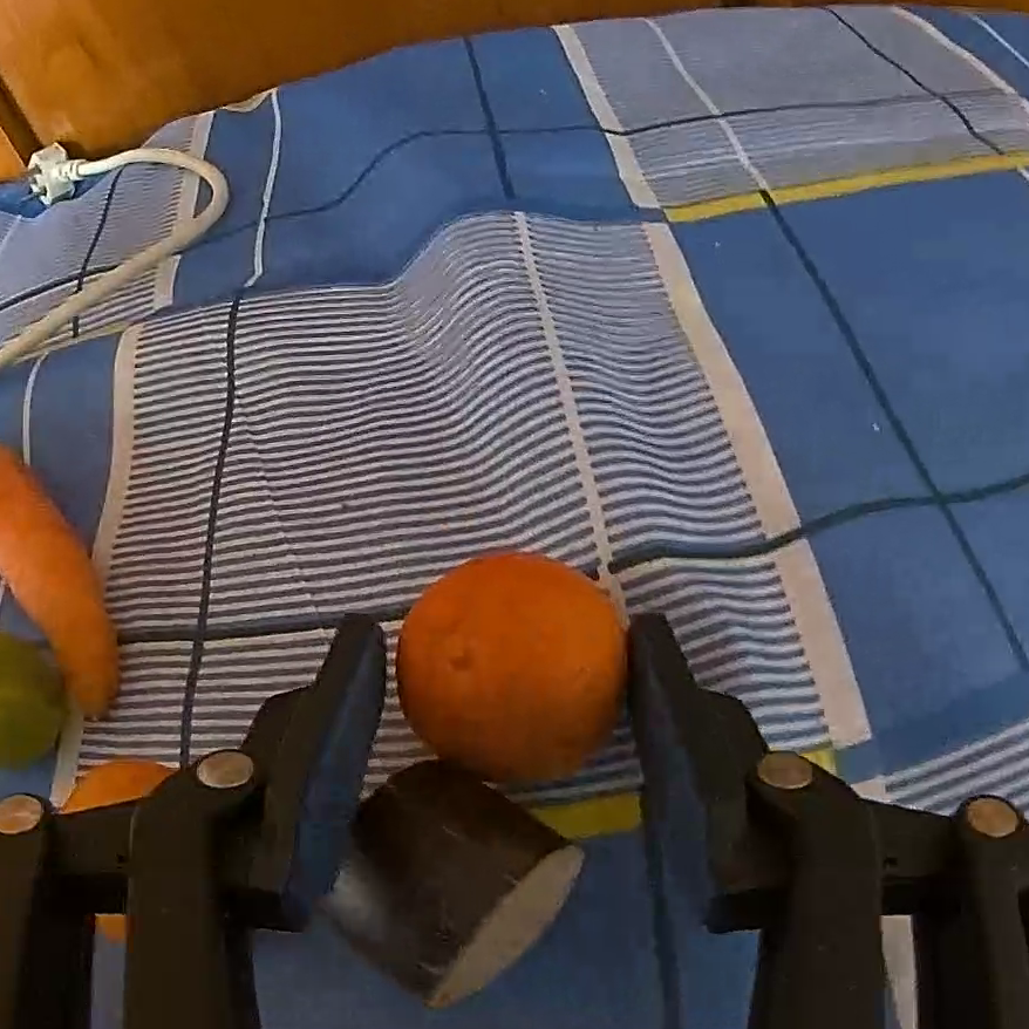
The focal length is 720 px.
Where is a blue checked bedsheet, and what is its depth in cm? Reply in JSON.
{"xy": [1009, 422], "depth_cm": 13.9}
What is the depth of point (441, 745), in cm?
10.7
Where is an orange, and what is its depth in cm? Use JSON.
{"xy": [508, 655], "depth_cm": 10.4}
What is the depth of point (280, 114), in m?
0.288
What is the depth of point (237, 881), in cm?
6.3
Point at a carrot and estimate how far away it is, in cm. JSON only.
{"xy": [0, 508], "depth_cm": 15.9}
